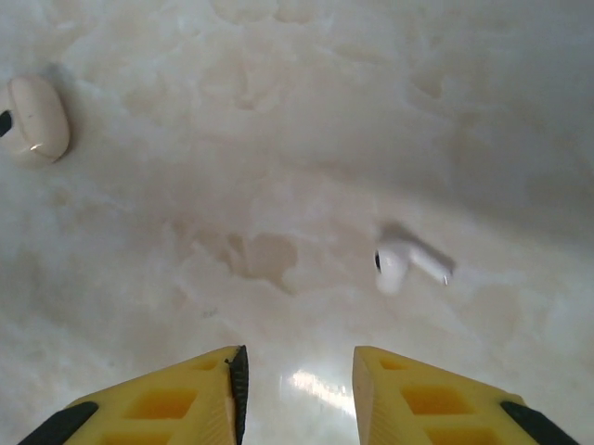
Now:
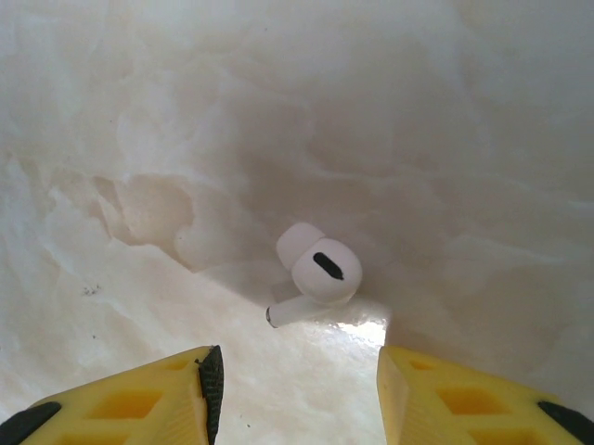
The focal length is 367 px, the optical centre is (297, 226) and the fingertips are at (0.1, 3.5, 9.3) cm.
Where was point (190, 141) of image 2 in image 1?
[300, 214]
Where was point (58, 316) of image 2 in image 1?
[177, 332]
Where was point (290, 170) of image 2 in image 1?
[363, 232]
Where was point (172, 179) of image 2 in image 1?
[284, 236]
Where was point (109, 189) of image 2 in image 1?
[238, 242]
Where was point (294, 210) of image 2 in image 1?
[363, 255]
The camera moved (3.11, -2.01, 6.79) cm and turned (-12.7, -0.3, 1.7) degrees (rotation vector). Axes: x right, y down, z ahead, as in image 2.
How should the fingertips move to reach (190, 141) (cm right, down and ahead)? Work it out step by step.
In image 1: (300, 214)
Lens distortion: small
Corrected for the turn = (300, 214) rotated by (12.7, 0.3, -1.7) degrees = (300, 130)
Disparity in x = 300 - 190 = 110 px
Pixels from centre = 300 - 297 = 3 px
Depth = (focal length × move right - pixels from centre × move ahead) / disparity = (367 × 3.11 - 3 × 6.79) / 110 = (1141.37 - 20.37) / 110 = 1121 / 110 = 10.2 cm
Right of the camera = (x - centre x) × depth / focal length = (190 - 297) × 10.2 / 367 = -3.0 cm
Down from the camera = (y - centre y) × depth / focal length = (141 - 226) × 10.2 / 367 = -2.4 cm
From the fingertips = (right, down, depth) - fingertips = (-3.0, -2.4, 10.2) - (0.1, 3.5, 9.3) = (-3.1, -5.9, 0.9) cm
Between the fingers? no
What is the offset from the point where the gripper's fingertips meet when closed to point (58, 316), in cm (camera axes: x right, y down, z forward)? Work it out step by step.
In image 1: (177, 332)
Lens distortion: small
Corrected for the turn = (177, 332) rotated by (12.7, 0.3, -1.7) degrees = (186, 251)
Disparity in x = 186 - 58 = 128 px
Pixels from centre = 186 - 297 = -111 px
Depth = (focal length × move right - pixels from centre × move ahead) / disparity = (367 × 3.11 - (-111) × 6.79) / 128 = (1141.37 - (-753.69)) / 128 = 1895.06 / 128 = 14.8 cm
Right of the camera ≈ -9.8 cm
Down from the camera ≈ 3.7 cm
From the fingertips = (right, down, depth) - fingertips = (-9.8, 3.7, 14.8) - (0.1, 3.5, 9.3) = (-9.9, 0.2, 5.5) cm
Between the fingers? no
